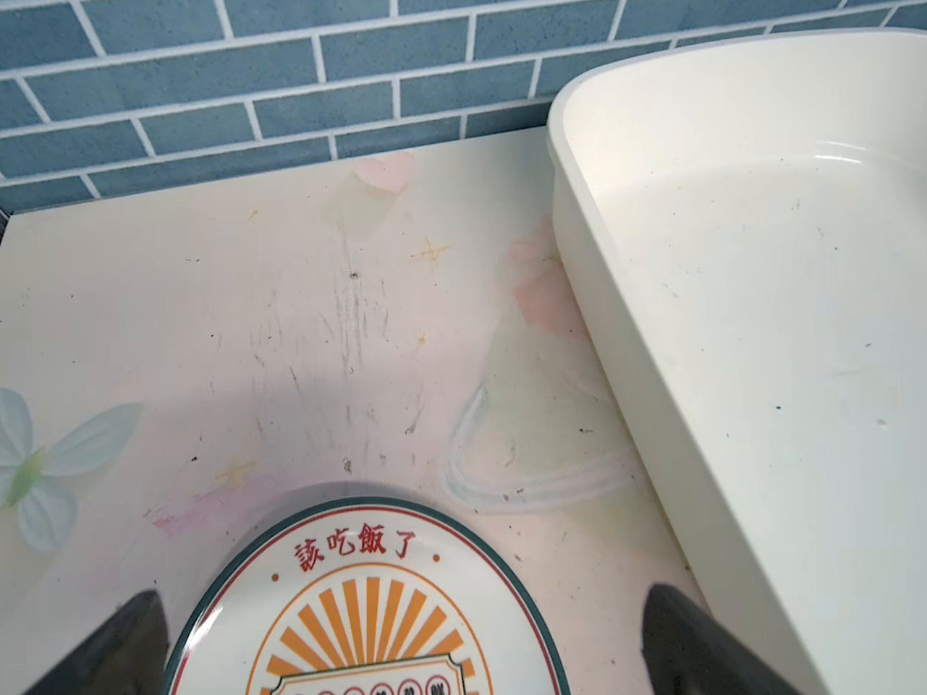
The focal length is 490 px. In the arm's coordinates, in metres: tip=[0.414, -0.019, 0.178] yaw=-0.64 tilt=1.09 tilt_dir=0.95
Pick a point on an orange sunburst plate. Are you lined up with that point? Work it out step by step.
Orange sunburst plate: pixel (373, 636)
Going straight down, the gripper lands at: (406, 665)
Gap right in the picture ≈ -0.016 m
Gap up in the picture ≈ 0.012 m
Picture right, in the arm's axes = (cos(yaw), sin(yaw)) = (cos(-0.64), sin(-0.64)) = (0.802, -0.597)
Picture up, in the arm's axes = (-sin(yaw), cos(yaw)) = (0.597, 0.802)
Move = gap right · picture right + gap up · picture up = -0.016 · (0.802, -0.597) + 0.012 · (0.597, 0.802) = (-0.006, 0.019) m
Goal = tip + move = (0.414, -0.019) + (-0.006, 0.019) = (0.408, 0.000) m
Length of the move = √((-0.006)² + 0.019²) = 0.01992 m
Lined up (within 0.02 m)? 0.01992 < 0.02, so yes
